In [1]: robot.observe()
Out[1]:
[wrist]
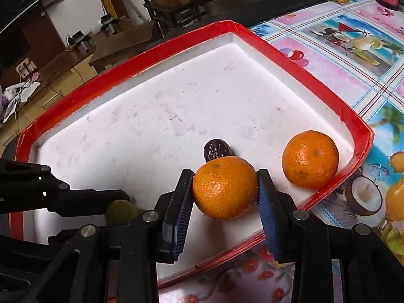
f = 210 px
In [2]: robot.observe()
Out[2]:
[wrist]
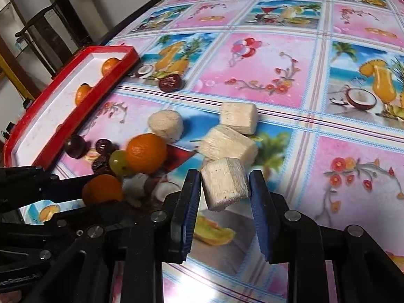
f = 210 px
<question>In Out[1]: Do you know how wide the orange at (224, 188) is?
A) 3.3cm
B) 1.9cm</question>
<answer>A)</answer>
